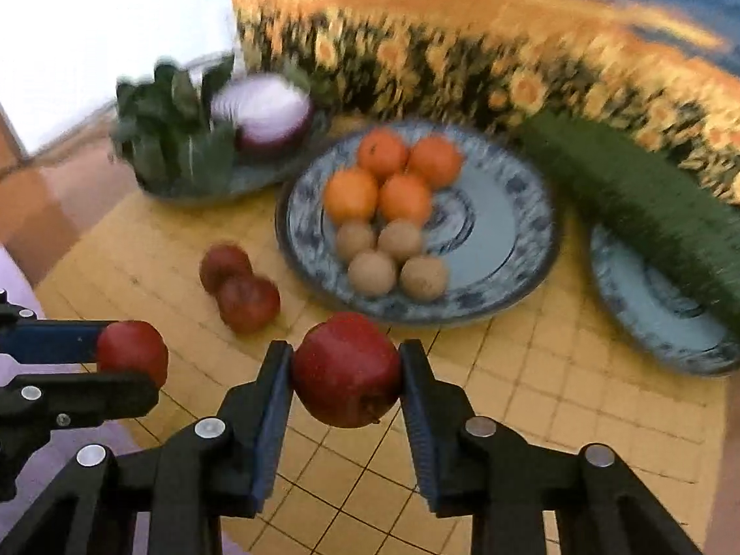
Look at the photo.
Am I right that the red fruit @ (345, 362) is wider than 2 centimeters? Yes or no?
Yes.
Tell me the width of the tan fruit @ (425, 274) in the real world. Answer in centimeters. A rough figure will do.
That'd be about 2 centimeters.
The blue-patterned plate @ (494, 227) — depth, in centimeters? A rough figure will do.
Somewhere near 23 centimeters.
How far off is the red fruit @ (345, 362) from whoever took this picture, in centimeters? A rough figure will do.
10 centimeters.
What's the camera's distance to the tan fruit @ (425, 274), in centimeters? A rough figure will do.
Looks like 19 centimeters.
